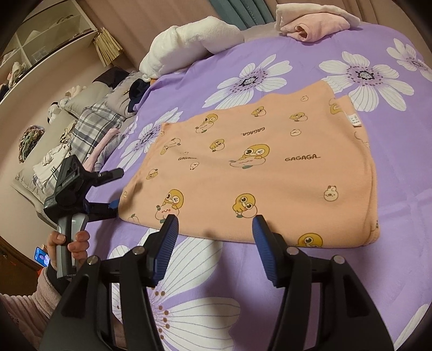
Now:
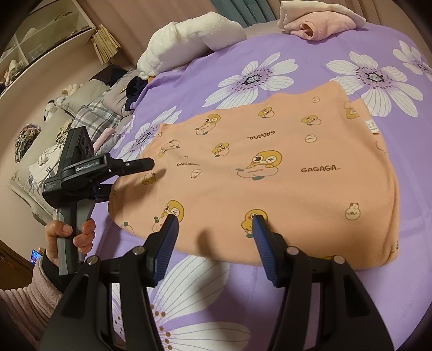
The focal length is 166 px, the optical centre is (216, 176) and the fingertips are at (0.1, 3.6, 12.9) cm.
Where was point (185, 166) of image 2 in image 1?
[185, 160]
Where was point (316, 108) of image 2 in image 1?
[303, 106]
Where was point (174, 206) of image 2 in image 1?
[175, 194]
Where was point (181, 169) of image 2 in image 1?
[181, 163]
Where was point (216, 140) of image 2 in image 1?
[213, 137]
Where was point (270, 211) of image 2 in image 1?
[257, 195]
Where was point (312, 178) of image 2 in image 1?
[295, 166]
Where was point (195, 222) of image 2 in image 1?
[193, 207]
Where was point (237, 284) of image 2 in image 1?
[229, 261]
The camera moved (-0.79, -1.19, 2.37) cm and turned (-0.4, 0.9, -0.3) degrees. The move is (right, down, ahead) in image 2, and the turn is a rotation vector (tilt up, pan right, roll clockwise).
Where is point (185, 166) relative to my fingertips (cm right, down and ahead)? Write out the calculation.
Same point in image 1: (185, 160)
Lens distortion: small
Corrected for the turn = (185, 160) rotated by (0.4, -0.9, 0.3) degrees = (182, 159)
Parallax in y = 159 - 166 = -7 px, too small to triangulate
Depth by eye ≈ 20.6 cm
Right of the camera = (x - centre x) × depth / focal length = (185 - 216) × 20.6 / 166 = -3.8 cm
Down from the camera = (y - centre y) × depth / focal length = (166 - 176) × 20.6 / 166 = -1.2 cm
Offset = (right, down, depth) - fingertips = (-3.8, -1.2, 20.6) - (0.1, 3.6, 12.9) = (-3.9, -4.8, 7.7) cm
Between the fingers? no
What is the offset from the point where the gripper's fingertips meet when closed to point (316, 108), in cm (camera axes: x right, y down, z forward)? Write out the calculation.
Same point in image 1: (303, 106)
Lens distortion: too large to triangulate
Depth by eye ≈ 17.5 cm
Right of the camera ≈ 13.0 cm
Down from the camera ≈ -8.9 cm
Offset = (right, down, depth) - fingertips = (13.0, -8.9, 17.5) - (0.1, 3.6, 12.9) = (12.9, -12.5, 4.6) cm
Between the fingers? no
